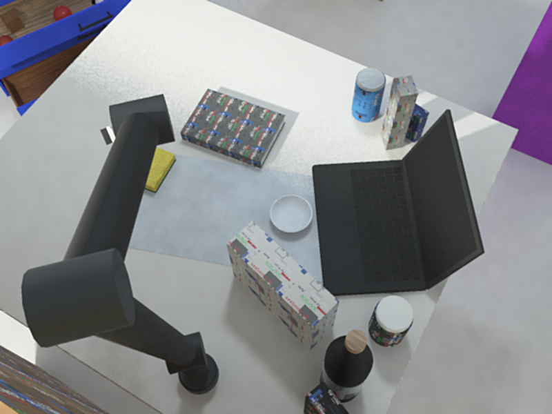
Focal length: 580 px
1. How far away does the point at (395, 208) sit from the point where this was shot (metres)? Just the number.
1.23
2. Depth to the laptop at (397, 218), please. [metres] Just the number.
1.22
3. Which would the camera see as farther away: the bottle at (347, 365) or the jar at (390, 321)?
jar
